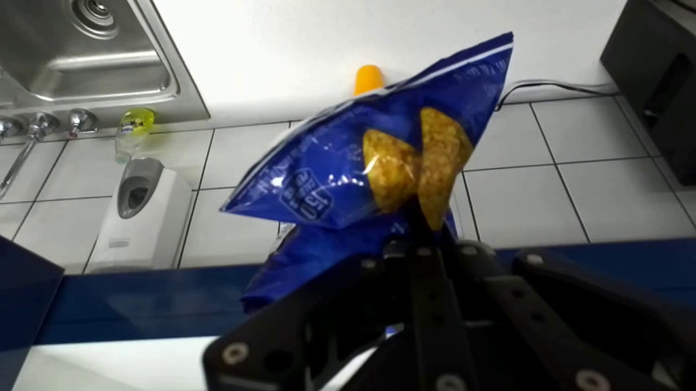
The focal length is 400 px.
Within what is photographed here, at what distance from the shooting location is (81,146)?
1.052 meters

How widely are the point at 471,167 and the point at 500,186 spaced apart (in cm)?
7.8

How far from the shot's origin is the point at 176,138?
1.045 metres

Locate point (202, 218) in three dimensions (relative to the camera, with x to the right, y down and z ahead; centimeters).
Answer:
(-33.1, 6.0, 87.8)

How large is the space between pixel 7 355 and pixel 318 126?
0.393m

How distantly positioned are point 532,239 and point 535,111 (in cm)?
37.4

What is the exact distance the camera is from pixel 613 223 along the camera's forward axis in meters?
0.782

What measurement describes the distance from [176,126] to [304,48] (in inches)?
16.73

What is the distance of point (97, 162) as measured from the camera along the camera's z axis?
39.90 inches

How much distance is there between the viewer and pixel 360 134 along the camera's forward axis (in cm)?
14.2

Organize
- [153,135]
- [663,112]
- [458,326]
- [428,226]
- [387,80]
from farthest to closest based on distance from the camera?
[153,135] > [387,80] > [663,112] > [428,226] > [458,326]

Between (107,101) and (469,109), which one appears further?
(107,101)

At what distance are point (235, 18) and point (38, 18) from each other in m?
0.495

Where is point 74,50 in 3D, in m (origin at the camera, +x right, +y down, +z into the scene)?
(-0.688, -0.348, 0.984)

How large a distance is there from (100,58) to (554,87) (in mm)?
1124

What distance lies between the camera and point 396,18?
80.5cm

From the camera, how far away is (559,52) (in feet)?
2.887

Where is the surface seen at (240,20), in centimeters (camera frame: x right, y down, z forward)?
(-22.7, -34.6, 80.6)

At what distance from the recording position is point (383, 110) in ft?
0.472

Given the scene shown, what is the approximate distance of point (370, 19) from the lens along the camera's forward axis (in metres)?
0.805

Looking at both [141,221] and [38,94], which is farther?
[38,94]

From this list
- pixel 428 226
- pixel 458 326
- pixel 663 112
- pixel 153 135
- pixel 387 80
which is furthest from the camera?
pixel 153 135

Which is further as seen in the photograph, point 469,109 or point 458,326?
point 469,109
